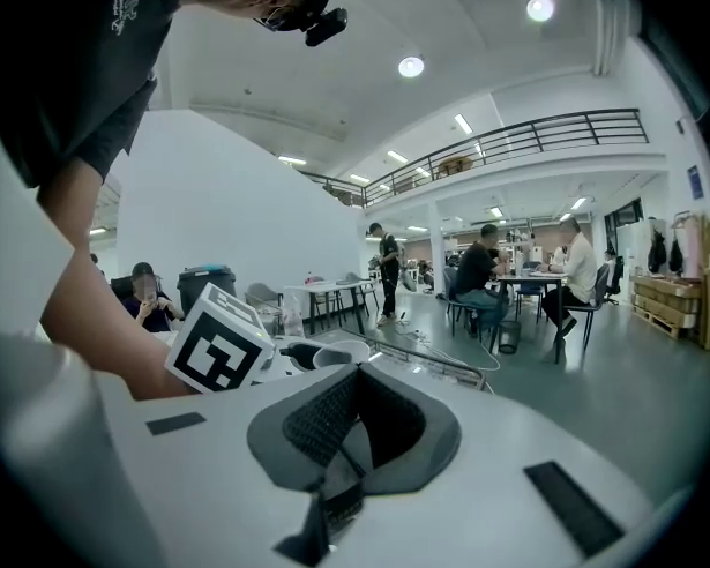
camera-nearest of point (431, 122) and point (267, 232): Point (267, 232).
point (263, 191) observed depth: 2.28 m.
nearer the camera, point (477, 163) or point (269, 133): Point (477, 163).
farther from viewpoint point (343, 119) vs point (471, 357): Point (343, 119).
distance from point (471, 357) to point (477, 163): 4.45 m.
